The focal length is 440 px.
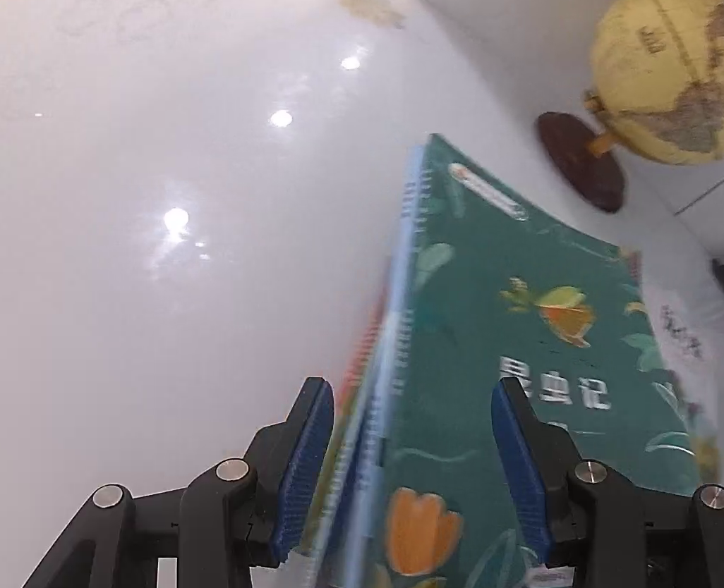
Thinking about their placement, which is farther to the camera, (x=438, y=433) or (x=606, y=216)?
(x=606, y=216)

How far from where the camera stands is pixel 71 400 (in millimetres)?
138

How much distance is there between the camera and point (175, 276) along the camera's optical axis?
0.180m

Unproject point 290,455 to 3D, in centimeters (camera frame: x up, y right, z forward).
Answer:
(-3.4, -1.5, 8.6)

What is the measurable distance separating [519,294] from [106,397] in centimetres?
18.6

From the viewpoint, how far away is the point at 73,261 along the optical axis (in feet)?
0.523

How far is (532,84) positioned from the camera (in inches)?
17.74

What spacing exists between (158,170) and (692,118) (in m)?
0.368

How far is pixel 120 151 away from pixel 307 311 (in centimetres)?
12.9

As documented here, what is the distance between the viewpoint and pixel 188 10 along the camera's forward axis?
257mm

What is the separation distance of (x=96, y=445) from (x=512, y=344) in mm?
176

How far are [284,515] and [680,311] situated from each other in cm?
47.4

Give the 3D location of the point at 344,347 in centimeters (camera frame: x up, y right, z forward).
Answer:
(-2.5, -0.9, 20.2)

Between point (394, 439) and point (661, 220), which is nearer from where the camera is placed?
point (394, 439)

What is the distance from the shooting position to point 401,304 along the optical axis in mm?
164

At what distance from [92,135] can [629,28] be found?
384 mm

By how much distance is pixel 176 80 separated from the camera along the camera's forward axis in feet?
0.739

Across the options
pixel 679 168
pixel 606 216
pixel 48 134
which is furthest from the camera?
pixel 679 168

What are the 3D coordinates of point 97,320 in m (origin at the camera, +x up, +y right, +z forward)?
(-0.012, -0.110, 0.156)

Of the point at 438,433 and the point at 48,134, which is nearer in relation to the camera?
the point at 438,433

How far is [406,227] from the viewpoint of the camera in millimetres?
184

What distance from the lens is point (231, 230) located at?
0.202 meters

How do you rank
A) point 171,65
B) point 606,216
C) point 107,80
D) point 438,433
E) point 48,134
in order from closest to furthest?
point 438,433, point 48,134, point 107,80, point 171,65, point 606,216
